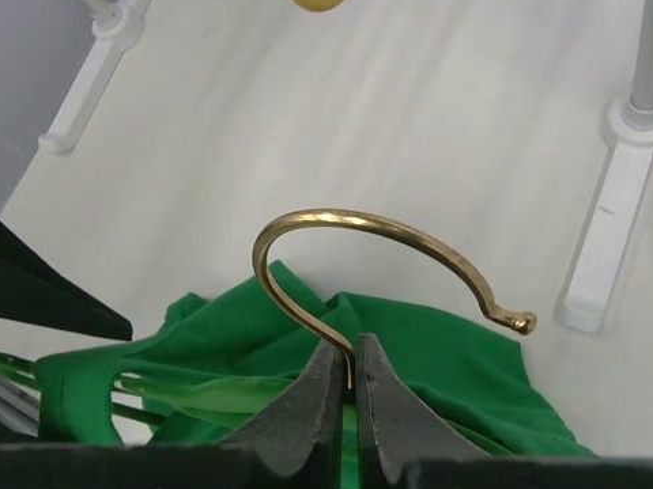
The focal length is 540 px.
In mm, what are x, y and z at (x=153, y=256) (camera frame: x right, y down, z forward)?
(-181, 13, 574)

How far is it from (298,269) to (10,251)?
11.93 inches

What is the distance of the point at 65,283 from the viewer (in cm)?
23.1

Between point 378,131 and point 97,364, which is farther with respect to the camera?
point 378,131

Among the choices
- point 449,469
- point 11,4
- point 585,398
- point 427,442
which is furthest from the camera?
point 11,4

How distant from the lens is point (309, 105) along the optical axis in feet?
1.884

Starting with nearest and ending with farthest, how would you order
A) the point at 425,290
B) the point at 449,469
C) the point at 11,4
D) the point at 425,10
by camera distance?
the point at 449,469, the point at 425,290, the point at 425,10, the point at 11,4

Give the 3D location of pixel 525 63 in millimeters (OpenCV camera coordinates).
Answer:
(190, -172, 501)

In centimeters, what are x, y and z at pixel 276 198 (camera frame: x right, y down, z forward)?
(-4.9, -4.5, 54.3)

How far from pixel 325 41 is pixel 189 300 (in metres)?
0.318

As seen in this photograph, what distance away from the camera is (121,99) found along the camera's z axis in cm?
68.4

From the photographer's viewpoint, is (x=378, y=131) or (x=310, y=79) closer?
(x=378, y=131)

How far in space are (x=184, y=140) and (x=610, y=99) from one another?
44.1cm

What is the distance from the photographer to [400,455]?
0.226 ft

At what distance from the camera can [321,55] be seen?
594 millimetres

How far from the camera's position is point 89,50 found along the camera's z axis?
2.570 feet

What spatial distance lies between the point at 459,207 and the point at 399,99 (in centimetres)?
13.7

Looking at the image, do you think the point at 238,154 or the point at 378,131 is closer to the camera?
the point at 378,131

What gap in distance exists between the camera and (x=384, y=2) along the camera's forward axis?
592 mm

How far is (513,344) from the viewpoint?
0.403 m

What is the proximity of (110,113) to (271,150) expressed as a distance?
0.245 metres

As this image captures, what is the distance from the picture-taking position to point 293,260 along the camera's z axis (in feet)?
1.673

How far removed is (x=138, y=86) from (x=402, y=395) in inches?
26.54
